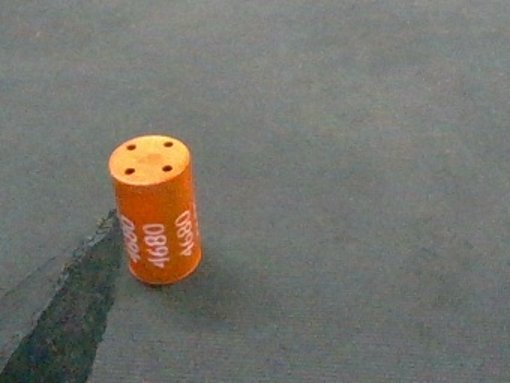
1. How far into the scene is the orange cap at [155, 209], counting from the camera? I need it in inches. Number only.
13.0
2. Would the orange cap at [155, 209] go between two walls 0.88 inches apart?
No
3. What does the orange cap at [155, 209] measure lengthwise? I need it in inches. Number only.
3.5
